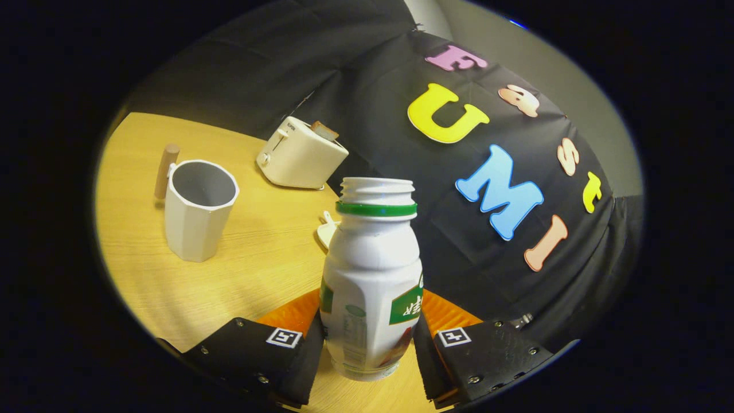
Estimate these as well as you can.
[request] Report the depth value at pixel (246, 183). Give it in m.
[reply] Depth: 0.385 meters.
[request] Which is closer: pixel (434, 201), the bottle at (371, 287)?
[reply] the bottle at (371, 287)
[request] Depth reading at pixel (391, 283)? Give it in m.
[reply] 0.079 meters, roughly.
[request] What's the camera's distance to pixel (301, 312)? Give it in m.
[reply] Maybe 0.096 meters.
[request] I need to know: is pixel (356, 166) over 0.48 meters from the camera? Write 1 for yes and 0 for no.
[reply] 1
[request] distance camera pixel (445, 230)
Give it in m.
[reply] About 0.653 meters.
